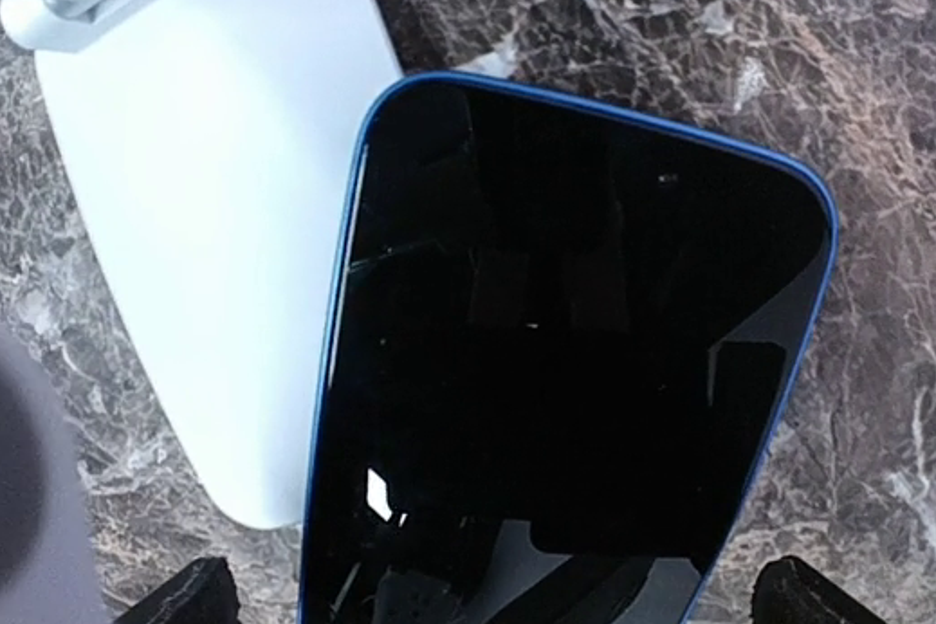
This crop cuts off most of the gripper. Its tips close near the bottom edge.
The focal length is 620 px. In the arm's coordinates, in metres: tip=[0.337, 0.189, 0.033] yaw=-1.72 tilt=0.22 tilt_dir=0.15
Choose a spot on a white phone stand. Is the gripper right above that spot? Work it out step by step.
White phone stand: pixel (206, 199)
Going straight down, the gripper lands at: (498, 572)
Gap right in the picture ≈ -0.049 m
Gap up in the picture ≈ 0.064 m
Picture right, in the arm's axes = (cos(yaw), sin(yaw)) = (cos(-1.72), sin(-1.72)) = (-0.149, -0.989)
Picture up, in the arm's axes = (-sin(yaw), cos(yaw)) = (0.989, -0.149)
Move = gap right × picture right + gap up × picture up = -0.049 × (-0.149, -0.989) + 0.064 × (0.989, -0.149) = (0.071, 0.039) m
Target = tip + move = (0.337, 0.189) + (0.071, 0.039) = (0.408, 0.228) m
Distance to move = √(0.071² + 0.039²) = 0.081 m
Lined up (within 0.02 m)? 0.081 ≥ 0.02, so no
